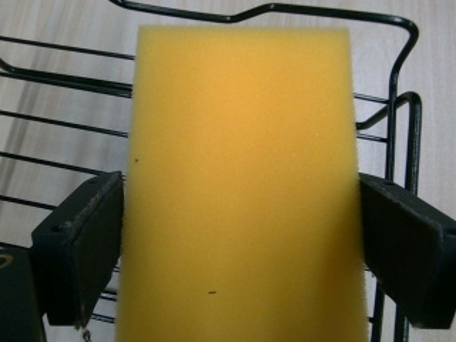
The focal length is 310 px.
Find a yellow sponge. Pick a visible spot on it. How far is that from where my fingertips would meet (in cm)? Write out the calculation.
Where the fingertips would meet: pixel (234, 191), depth ≈ 11.4 cm
Yellow sponge: pixel (242, 255), depth ≈ 8.7 cm
Forward = object depth - fingertip depth = 8.7 - 11.4 = -2.7 cm
Right of the fingertips ≈ 0.0 cm
Down from the fingertips ≈ 1.6 cm
Total distance = √(forward² + right² + down²) = √((-2.7)² + 0.0² + 1.6²) = 3.1 cm
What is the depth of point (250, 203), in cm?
9.0
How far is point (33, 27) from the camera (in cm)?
17.2
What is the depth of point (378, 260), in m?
0.08
